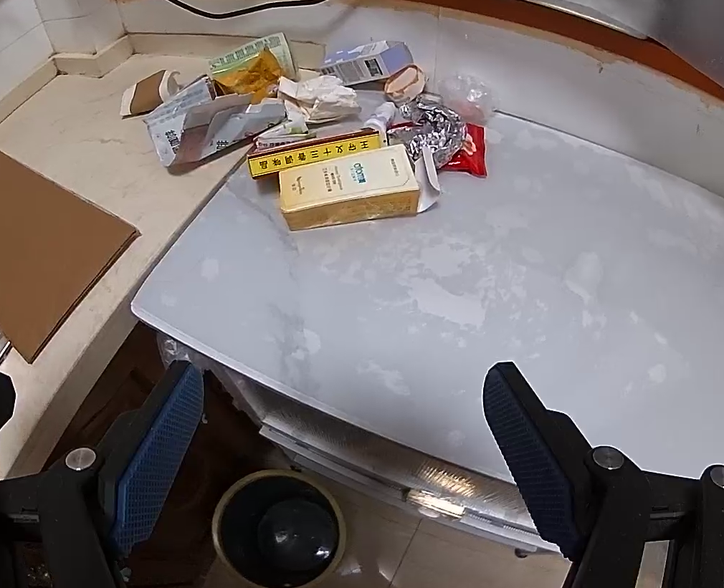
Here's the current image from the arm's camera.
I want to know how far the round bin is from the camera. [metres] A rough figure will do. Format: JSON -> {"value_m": 0.92}
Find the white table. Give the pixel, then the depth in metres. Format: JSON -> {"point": [467, 310], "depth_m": 0.37}
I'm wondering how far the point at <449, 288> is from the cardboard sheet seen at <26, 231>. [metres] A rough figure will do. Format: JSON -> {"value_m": 0.50}
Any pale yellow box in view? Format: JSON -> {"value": true}
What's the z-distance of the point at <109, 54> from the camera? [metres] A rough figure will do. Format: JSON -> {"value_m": 0.65}
